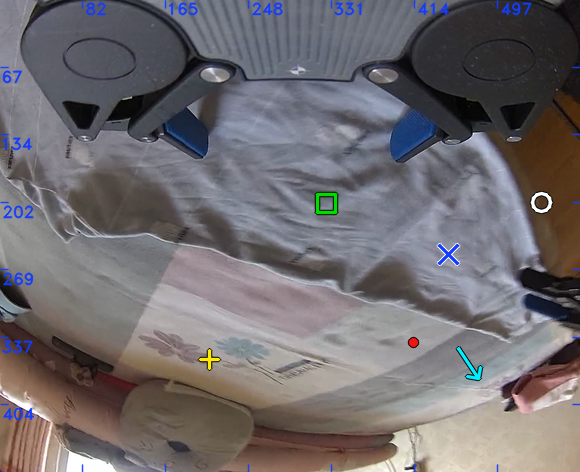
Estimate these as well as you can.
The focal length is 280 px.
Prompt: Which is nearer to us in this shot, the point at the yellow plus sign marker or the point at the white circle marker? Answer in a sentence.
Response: Of the point at the yellow plus sign marker and the point at the white circle marker, nearest the camera position is the point at the white circle marker.

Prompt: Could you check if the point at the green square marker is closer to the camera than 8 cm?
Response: no

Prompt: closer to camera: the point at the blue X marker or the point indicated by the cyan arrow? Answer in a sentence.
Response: In this photo, of the point at the blue X marker and the point indicated by the cyan arrow, the one closer to the camera is the point at the blue X marker.

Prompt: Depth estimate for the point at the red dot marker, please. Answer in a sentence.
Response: The point at the red dot marker is at a depth of 32.1 cm.

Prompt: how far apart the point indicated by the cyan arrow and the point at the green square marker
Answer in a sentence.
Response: distance from the point indicated by the cyan arrow to the point at the green square marker is roughly 63.1 cm

